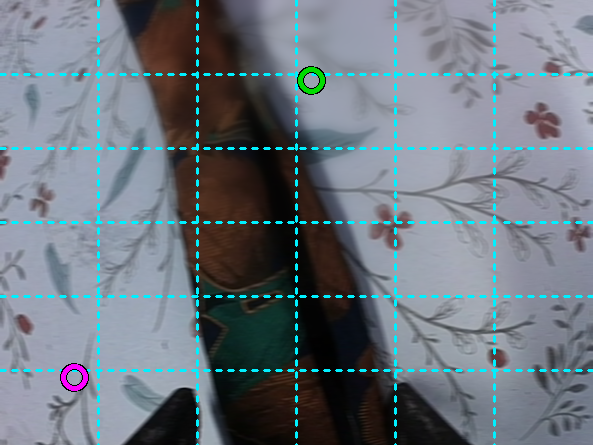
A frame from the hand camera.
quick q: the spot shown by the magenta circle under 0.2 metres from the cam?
yes
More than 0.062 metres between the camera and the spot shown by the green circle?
yes
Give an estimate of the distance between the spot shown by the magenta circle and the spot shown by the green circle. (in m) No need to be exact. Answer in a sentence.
The distance is about 0.14 metres.
